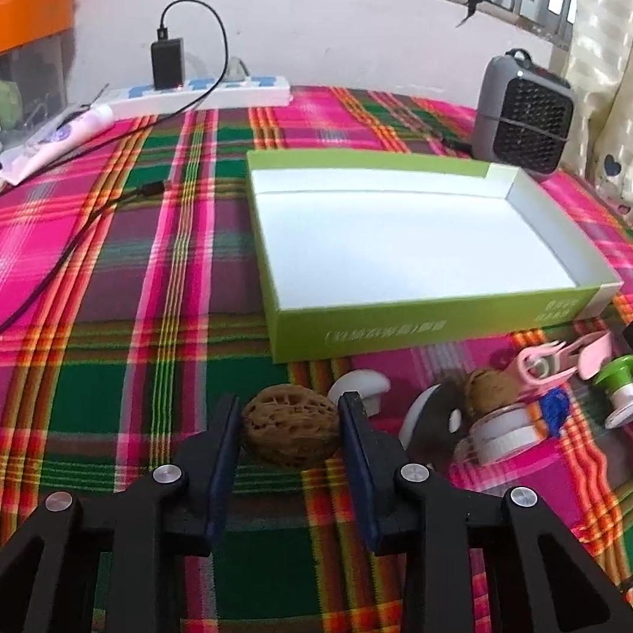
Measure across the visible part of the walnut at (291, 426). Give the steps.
Real size ~ 2.6 cm
Endpoints: (291, 383), (291, 468)
Size in the image = 468 - 383 = 85 px
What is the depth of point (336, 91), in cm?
48.2
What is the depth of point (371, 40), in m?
0.480
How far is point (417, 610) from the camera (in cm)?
4.1
